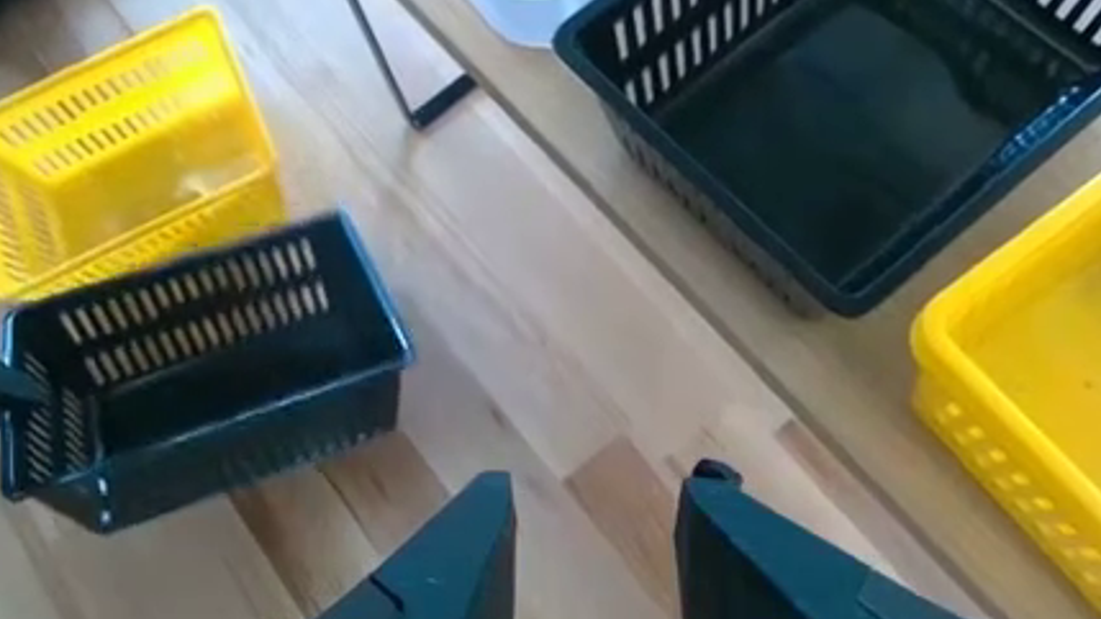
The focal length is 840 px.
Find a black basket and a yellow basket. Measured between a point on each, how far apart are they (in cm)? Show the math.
Black basket: at (216, 363), depth ≈ 39.1 cm
Yellow basket: at (121, 163), depth ≈ 47.3 cm
Offset in the image plane ≈ 14.2 cm
Depth offset = 47.3 - 39.1 = 8.2 cm
Total distance = √(offset in the image plane² + depth offset²) = √(14.2² + 8.2²) = 16.4 cm
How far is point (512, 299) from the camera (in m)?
0.42
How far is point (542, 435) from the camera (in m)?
0.40
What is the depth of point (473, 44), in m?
0.30
